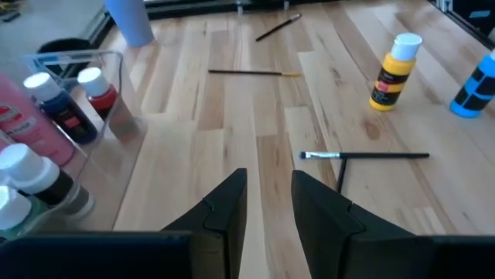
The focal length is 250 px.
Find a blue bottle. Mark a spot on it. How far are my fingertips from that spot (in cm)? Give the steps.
Where the fingertips would meet: at (272, 185), depth ~ 11.0 cm
Blue bottle: at (59, 107), depth ~ 30.1 cm
Ahead = object depth - fingertip depth = 30.1 - 11.0 = 19.1 cm
Right of the fingertips ~ -24.1 cm
Down from the fingertips ~ -6.1 cm
Total distance = sqrt(ahead**2 + right**2 + down**2) = sqrt(19.1**2 + (-24.1)**2 + (-6.1)**2) = 31.4 cm
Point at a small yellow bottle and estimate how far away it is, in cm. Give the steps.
Pixel: (399, 61)
Opposite edges: (376, 108), (413, 33)
Apparent size = sqrt((413 - 376)**2 + (108 - 33)**2) = 84 px
True size ~ 10.1 cm
Distance from the camera = focal length * true size / apparent size = 250 * 10.1 / 84 = 30.1 cm
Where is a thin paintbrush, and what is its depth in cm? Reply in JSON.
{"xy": [289, 74], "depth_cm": 41.8}
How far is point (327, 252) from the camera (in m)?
0.071
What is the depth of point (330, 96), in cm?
37.7
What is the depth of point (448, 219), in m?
0.247
